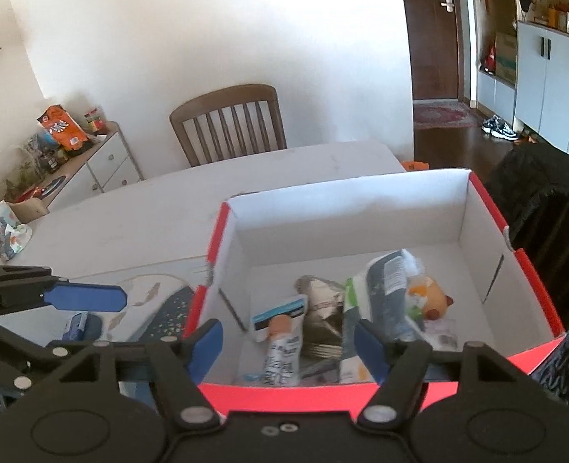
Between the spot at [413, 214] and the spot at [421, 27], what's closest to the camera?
The spot at [413, 214].
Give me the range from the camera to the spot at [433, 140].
205.2 centimetres.
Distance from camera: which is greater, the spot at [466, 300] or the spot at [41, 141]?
The spot at [41, 141].
